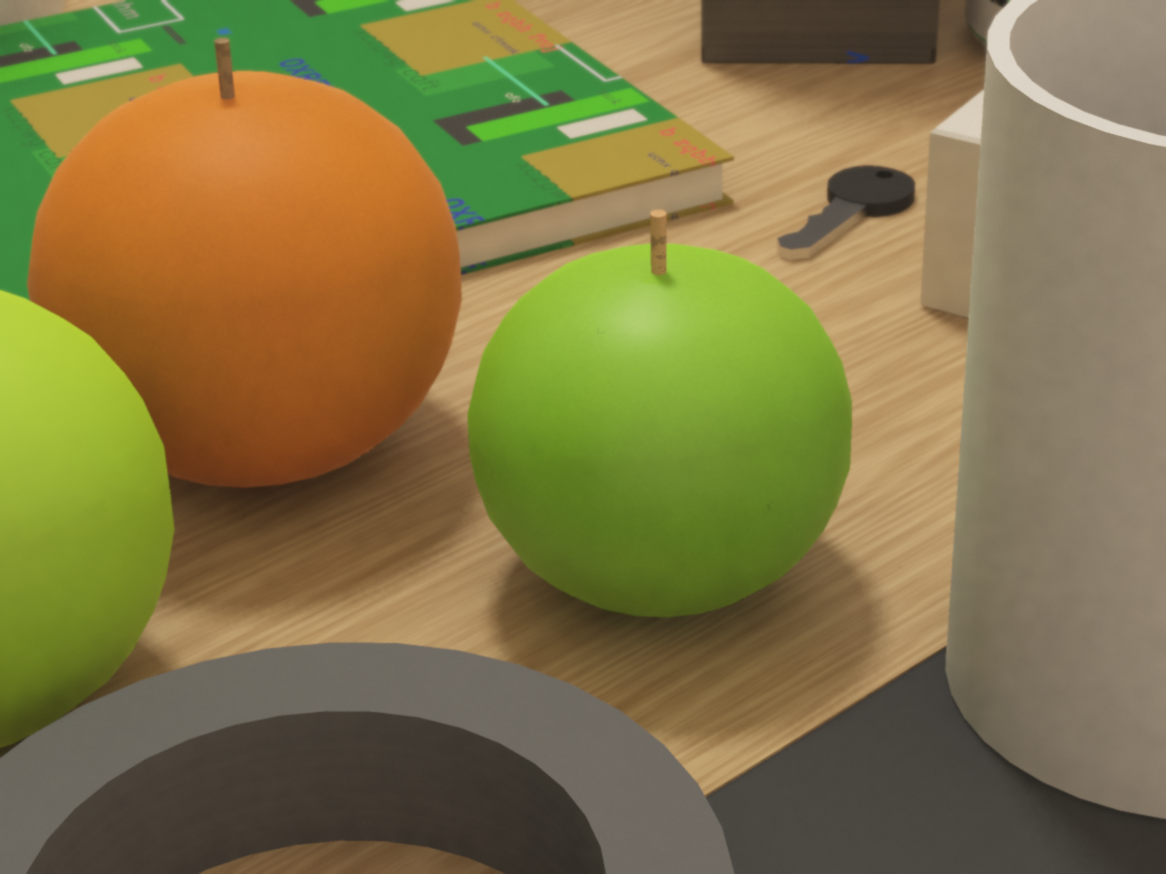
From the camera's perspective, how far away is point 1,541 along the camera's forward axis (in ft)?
1.107

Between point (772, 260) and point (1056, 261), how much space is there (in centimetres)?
18.9

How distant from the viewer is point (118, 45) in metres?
0.589

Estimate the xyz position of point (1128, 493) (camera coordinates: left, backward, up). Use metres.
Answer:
(-0.074, -0.331, -0.008)

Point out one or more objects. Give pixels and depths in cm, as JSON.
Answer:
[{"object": "key", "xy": [850, 206], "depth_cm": 52.4}]

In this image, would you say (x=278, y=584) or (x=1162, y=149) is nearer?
(x=1162, y=149)

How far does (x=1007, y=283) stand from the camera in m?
0.334

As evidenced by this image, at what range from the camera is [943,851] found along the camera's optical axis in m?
0.352

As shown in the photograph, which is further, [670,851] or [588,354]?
[588,354]

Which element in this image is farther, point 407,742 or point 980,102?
point 980,102

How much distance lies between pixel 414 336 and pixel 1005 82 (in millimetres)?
128

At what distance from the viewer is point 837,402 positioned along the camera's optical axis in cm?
38.3

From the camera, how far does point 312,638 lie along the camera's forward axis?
39.9 cm

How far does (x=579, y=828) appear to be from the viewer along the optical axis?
32.6cm

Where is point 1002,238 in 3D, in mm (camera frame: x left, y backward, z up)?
(-57, -333, 27)

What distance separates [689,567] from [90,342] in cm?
9.8

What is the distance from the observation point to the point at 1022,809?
14.14 inches

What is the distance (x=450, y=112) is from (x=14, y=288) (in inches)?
4.57
